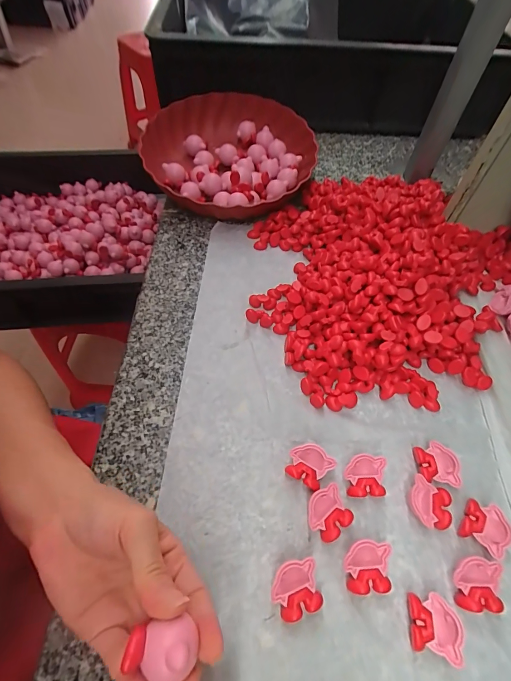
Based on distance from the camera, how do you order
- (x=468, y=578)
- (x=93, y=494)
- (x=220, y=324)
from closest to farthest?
(x=93, y=494) < (x=468, y=578) < (x=220, y=324)

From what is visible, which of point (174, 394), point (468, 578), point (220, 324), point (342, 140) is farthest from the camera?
point (342, 140)

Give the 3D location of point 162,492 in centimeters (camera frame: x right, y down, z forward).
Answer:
(-7.8, 12.8, 28.3)

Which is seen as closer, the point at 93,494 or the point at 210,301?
the point at 93,494

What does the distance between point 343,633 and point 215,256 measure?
0.385 m

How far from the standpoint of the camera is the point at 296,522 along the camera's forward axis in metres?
0.276

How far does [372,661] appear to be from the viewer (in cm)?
23.2

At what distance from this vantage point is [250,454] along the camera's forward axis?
0.994 ft

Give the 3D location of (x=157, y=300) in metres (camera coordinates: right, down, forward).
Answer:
(-0.114, -0.047, 0.393)

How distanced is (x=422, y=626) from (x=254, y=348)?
0.258 meters

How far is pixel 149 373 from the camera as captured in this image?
34.2cm

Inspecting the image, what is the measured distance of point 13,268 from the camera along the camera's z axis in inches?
26.67

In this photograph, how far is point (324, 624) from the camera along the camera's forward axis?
0.788ft

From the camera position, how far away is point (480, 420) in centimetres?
33.0

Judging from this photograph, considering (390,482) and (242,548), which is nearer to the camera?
(242,548)

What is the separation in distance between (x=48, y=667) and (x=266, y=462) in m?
0.199

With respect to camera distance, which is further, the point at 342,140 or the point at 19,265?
the point at 19,265

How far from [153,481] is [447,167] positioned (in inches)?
25.33

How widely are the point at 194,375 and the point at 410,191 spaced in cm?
39.2

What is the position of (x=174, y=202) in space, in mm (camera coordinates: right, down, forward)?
(-110, -187, 456)

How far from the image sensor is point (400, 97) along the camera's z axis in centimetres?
54.5

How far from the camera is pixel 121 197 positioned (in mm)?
775

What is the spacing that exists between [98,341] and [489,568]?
3.253 feet
